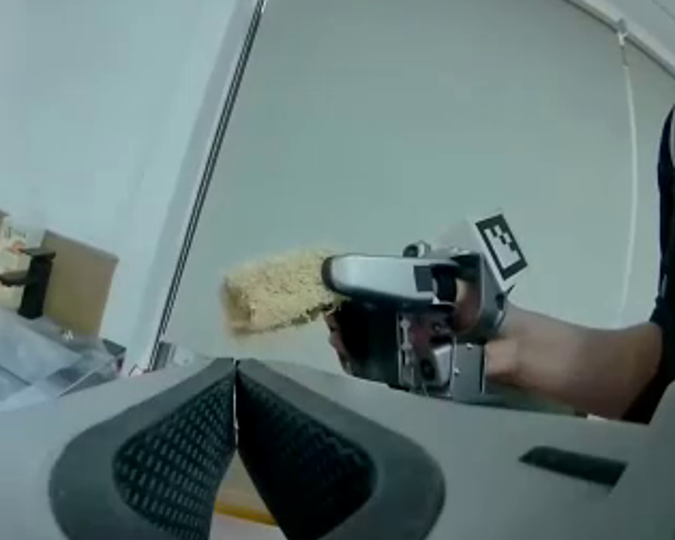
**Question:** Distance of the spot at [78, 320] relative to the spot at [217, 13] (cm)?
**Answer:** About 93.1 cm.

**Question:** What's the distance to the scrubber from the camera position (cm)?
**Answer:** It's about 21.3 cm away.

